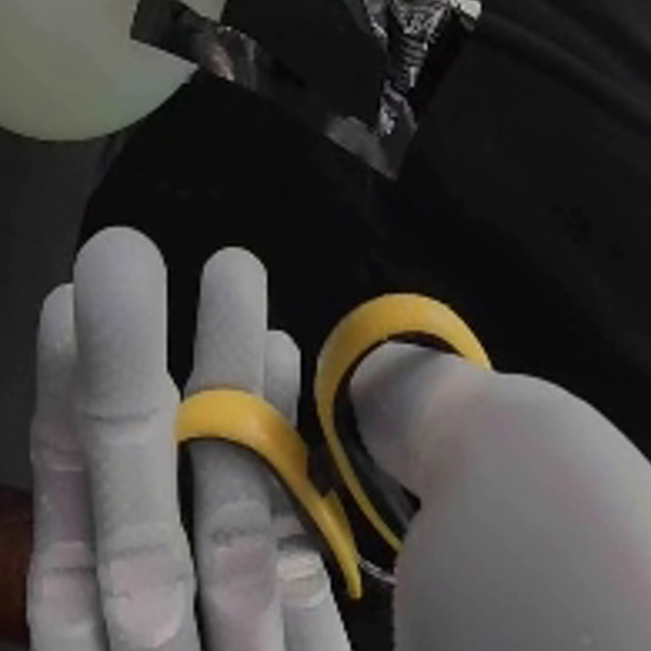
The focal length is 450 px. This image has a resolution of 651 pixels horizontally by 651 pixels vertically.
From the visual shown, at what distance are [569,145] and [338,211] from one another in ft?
2.054

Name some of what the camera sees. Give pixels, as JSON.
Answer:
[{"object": "scissors", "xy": [328, 422]}]

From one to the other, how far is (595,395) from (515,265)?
279 millimetres

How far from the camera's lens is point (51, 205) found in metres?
0.345

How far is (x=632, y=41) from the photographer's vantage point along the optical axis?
1.092 meters

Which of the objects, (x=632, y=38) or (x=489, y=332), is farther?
(x=632, y=38)

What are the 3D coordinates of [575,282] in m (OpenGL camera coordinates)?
(0.538, 0.096, -0.891)

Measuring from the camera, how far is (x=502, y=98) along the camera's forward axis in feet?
3.147

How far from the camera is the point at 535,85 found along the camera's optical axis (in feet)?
3.233

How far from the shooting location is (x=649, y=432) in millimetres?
842

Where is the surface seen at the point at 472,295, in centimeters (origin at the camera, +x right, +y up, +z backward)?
(28.3, 5.3, -84.8)

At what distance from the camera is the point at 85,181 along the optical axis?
1.293ft

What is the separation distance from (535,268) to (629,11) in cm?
90.1

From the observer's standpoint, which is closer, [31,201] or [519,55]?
[31,201]

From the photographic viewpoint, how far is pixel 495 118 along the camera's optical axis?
94.5 cm

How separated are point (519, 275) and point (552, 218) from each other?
0.155 metres

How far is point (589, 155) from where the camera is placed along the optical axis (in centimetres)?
96.9

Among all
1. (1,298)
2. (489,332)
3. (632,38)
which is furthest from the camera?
(632,38)
